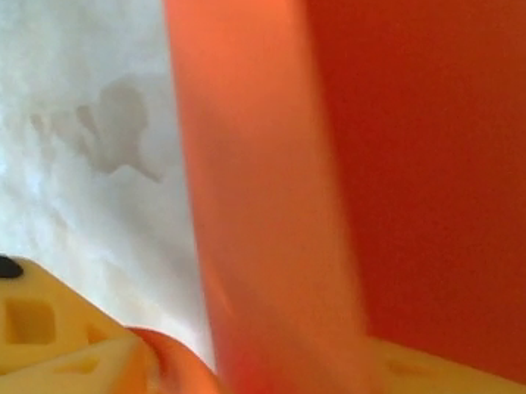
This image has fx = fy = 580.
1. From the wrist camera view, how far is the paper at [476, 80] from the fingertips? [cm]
Approximately 5.7 cm.
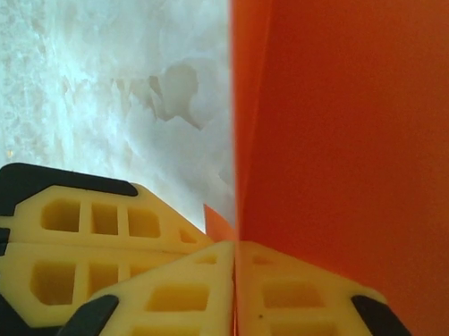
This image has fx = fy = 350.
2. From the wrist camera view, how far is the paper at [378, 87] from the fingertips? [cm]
Approximately 5.7 cm.
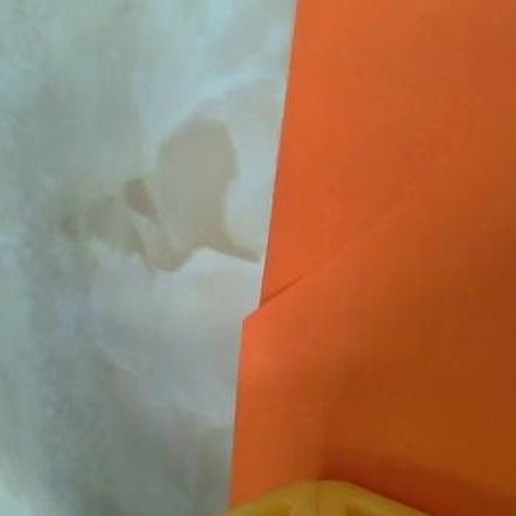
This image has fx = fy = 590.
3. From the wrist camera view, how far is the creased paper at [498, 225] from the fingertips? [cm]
Approximately 5.4 cm.
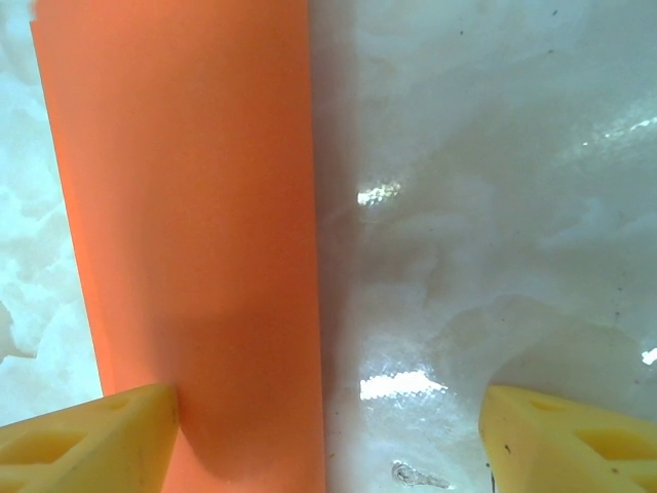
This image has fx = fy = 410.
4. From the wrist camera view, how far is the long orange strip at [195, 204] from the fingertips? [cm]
Approximately 5.4 cm.
